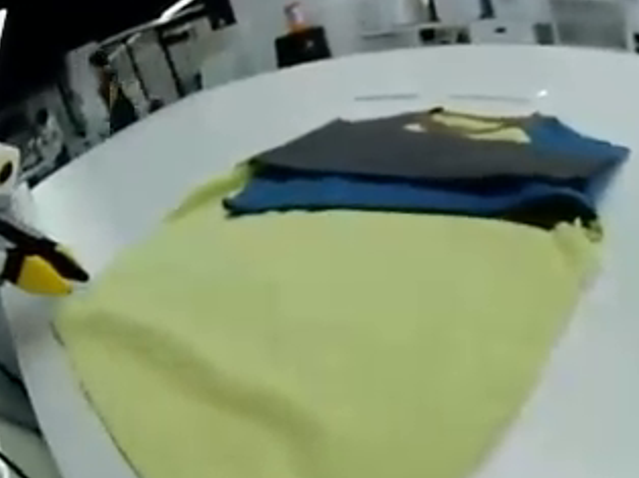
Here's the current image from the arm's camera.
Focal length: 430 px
Distance of the surface at (216, 385) from the lens? Give it in centimeters.
Answer: 18.6
Distance of the surface at (452, 226) from the lens? Give it in centimeters.
Answer: 24.8
Distance of the surface at (182, 51) from the lens? Give it in centimeters.
Answer: 504.9
Distance of the surface at (72, 214) from the lens? Give it in centimeters.
Answer: 64.3
Distance of the surface at (147, 37) from the lens? Give it in centimeters.
Answer: 511.4
Distance of the surface at (318, 420) from the lens? Give it in centimeters.
Answer: 15.2
